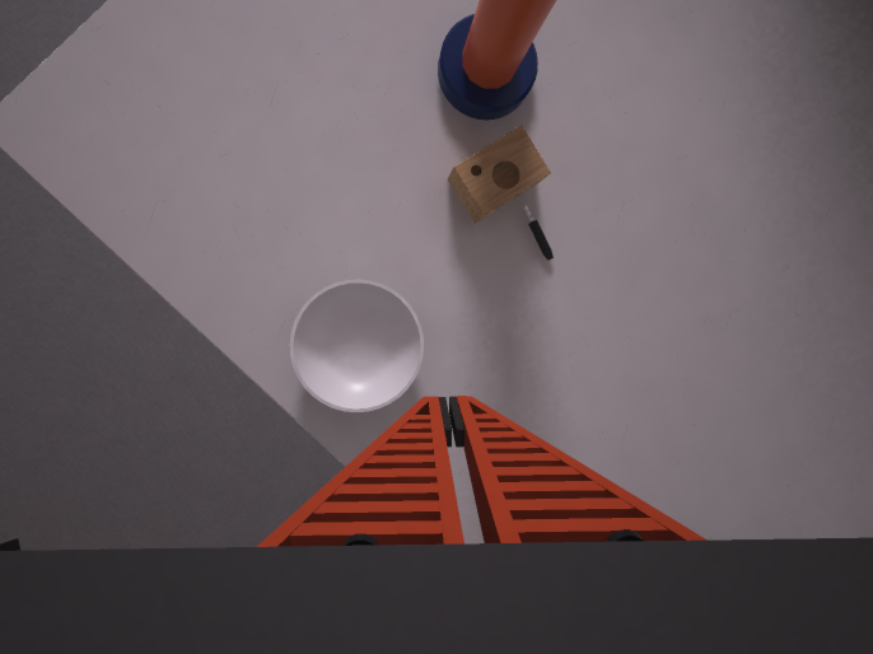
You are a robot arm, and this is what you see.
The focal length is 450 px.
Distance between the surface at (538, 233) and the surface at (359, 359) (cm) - 20.3 cm
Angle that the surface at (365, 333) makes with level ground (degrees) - 0 degrees
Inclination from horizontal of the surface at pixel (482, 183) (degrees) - 0 degrees
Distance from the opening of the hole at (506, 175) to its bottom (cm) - 1.3 cm
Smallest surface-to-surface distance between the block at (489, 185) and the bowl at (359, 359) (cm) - 9.9 cm
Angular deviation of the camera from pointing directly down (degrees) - 7 degrees
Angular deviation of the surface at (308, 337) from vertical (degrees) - 42 degrees
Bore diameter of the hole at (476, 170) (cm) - 1.0 cm
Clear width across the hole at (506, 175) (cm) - 2.4 cm
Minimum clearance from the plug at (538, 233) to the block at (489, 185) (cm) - 0.9 cm
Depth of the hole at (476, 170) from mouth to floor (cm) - 0.9 cm
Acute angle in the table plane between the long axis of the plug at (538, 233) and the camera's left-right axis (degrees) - 63 degrees
